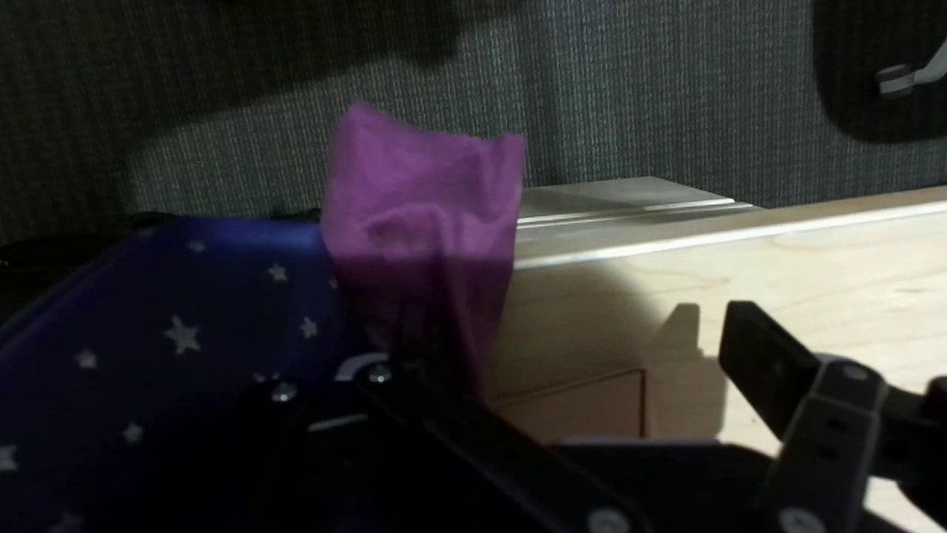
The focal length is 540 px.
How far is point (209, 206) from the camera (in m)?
0.915
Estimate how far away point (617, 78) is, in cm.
88.2
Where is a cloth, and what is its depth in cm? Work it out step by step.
Position in the image: (422, 197)
Opposite edges: (322, 228), (511, 268)
Size in the image = √((511 - 322)² + (268 - 228)²) = 193 px
Real size ≈ 5.6 cm
Depth = focal length × real size / size in the image = 540 × 5.6 / 193 = 15.7 cm
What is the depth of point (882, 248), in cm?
17.7
